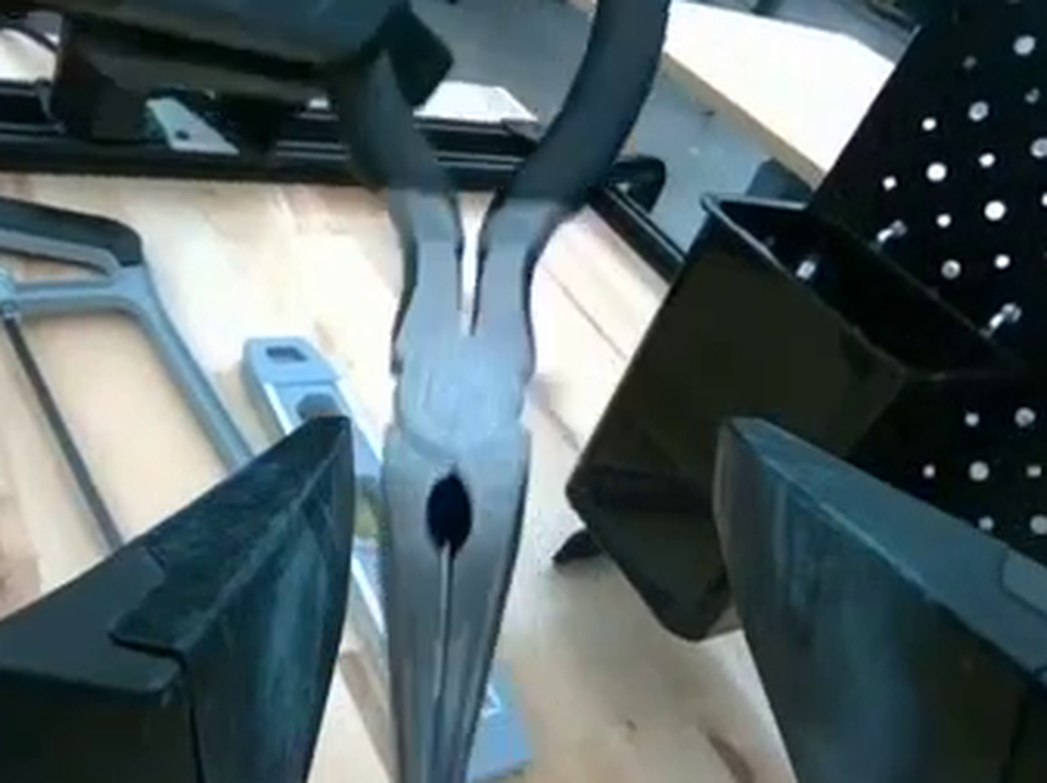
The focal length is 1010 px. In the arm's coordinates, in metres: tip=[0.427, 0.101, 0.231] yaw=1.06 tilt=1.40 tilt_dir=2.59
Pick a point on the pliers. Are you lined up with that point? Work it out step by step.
Pliers: pixel (461, 346)
Spot straight below the gripper: (495, 566)
Offset right in the image ≈ -0.008 m
Offset up in the image ≈ 0.021 m
Image right, in the arm's axes = (cos(yaw), sin(yaw)) = (cos(1.06), sin(1.06)) = (0.489, 0.872)
Image up, in the arm's axes = (-sin(yaw), cos(yaw)) = (-0.872, 0.489)
Move = offset right × image right + offset up × image up = -0.008 × (0.489, 0.872) + 0.021 × (-0.872, 0.489) = (-0.022, 0.003) m
Target = tip + move = (0.427, 0.101) + (-0.022, 0.003) = (0.405, 0.104) m
Length of the move = √((-0.022)² + 0.003²) = 0.022 m
Lined up (within 0.02 m)? 0.022 ≥ 0.02, so no
